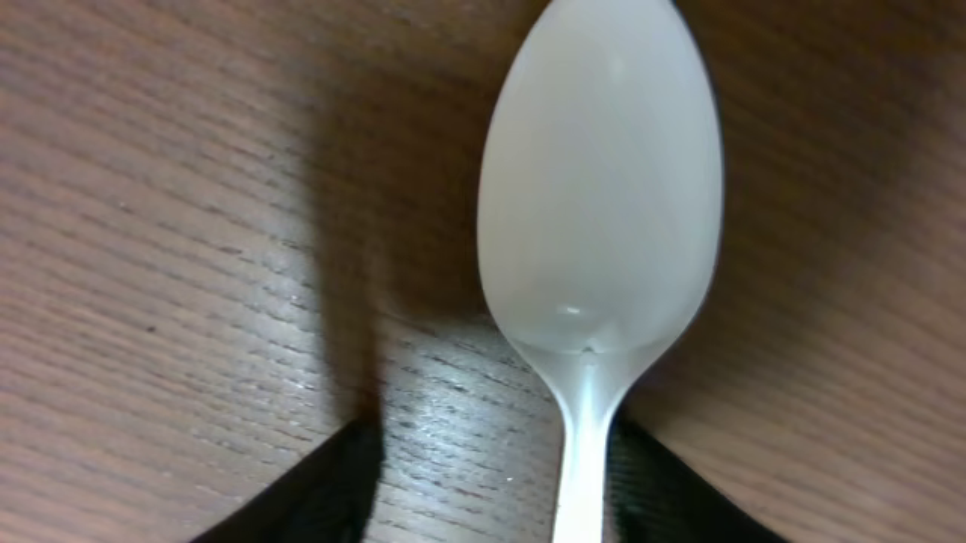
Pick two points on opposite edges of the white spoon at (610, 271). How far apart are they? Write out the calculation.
Physical size ≈ 3.7 cm
Edge pixels: (480, 271), (711, 271)
Apparent size = 711 − 480 = 231 px
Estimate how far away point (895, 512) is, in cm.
10.7
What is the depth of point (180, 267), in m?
0.081
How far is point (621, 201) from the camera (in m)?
0.071
